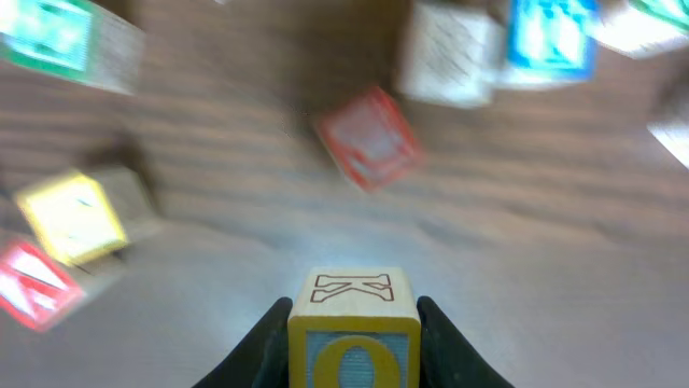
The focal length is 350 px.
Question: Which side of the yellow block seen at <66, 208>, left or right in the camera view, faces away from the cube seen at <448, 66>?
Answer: left

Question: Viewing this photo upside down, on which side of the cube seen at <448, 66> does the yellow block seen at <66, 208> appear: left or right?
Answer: right

